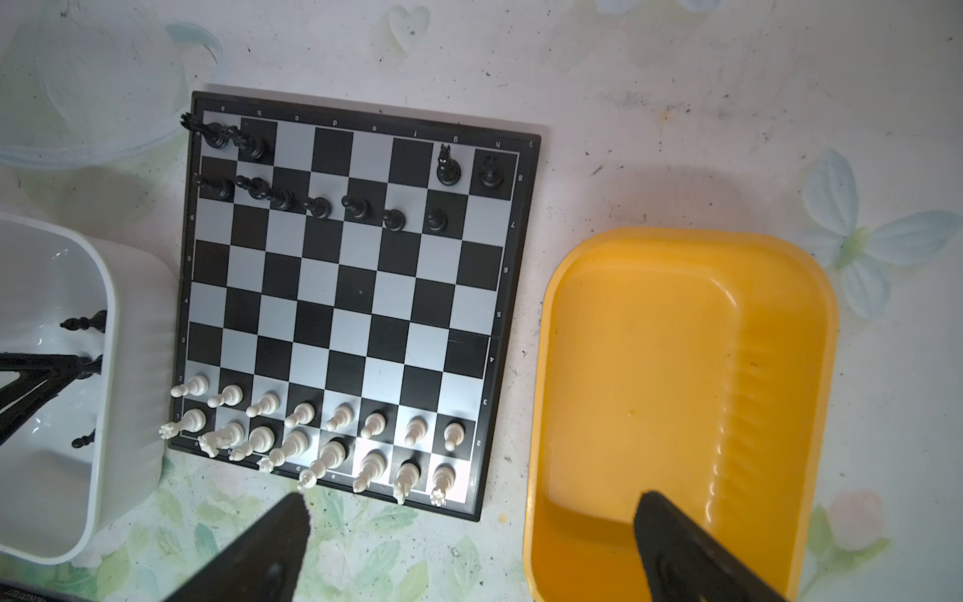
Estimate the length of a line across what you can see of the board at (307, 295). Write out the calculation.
Physical size ≈ 27.9 cm
Edges: (180, 275), (509, 328)
Apparent size = sqrt((509 - 180)^2 + (328 - 275)^2) = 333 px
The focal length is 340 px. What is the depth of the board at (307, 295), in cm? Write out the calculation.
Depth = focal length * physical size / apparent size = 340 * 27.9 / 333 = 28.5 cm
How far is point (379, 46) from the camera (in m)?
0.27
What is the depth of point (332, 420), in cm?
25.8
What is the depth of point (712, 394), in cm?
25.8
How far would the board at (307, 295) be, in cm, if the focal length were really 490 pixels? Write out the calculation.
Depth = focal length * physical size / apparent size = 490 * 27.9 / 333 = 41.1 cm
